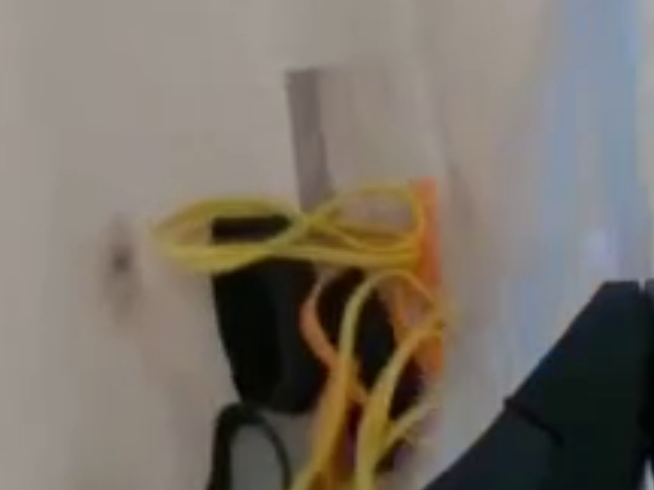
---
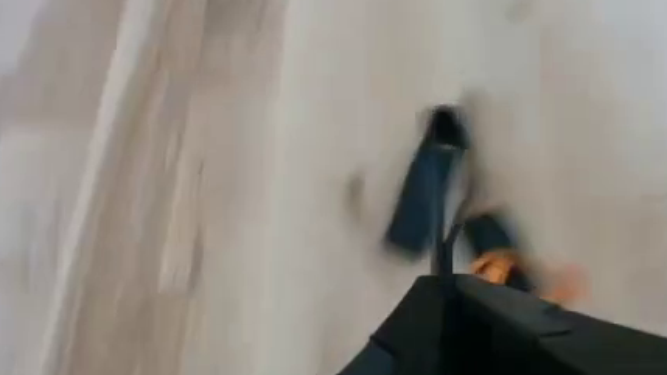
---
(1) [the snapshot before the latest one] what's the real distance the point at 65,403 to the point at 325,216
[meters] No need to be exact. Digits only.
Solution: 0.08
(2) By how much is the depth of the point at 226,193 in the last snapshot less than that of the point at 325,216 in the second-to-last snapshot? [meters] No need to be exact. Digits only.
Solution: 0.05
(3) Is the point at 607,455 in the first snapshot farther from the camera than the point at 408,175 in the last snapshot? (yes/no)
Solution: No.
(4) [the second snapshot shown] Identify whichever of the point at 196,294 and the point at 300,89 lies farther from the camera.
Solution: point at 300,89
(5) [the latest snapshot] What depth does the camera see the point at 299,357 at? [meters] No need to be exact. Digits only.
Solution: 0.20
